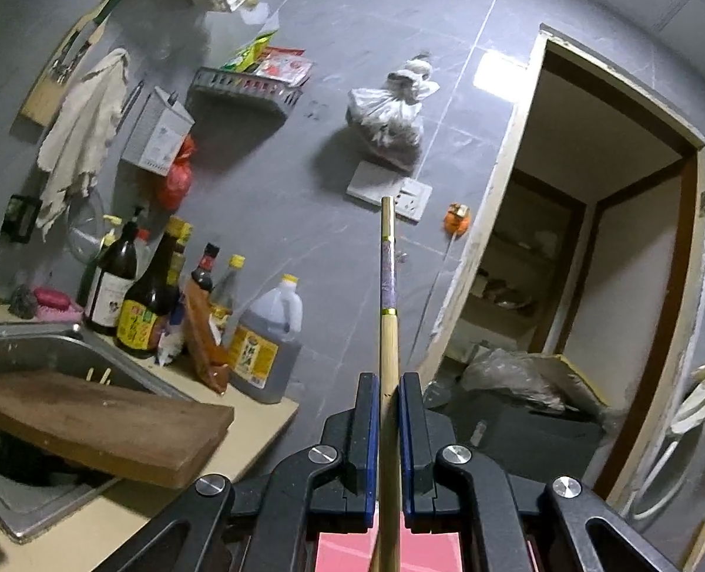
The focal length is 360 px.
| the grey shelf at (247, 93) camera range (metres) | 0.700 |
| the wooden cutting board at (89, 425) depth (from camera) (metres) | 0.274 |
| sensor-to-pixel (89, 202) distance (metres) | 0.576 |
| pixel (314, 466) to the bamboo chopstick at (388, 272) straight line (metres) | 0.105 |
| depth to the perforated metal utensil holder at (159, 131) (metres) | 0.618 |
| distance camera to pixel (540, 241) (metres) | 1.997 |
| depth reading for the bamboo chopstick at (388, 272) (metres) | 0.164 |
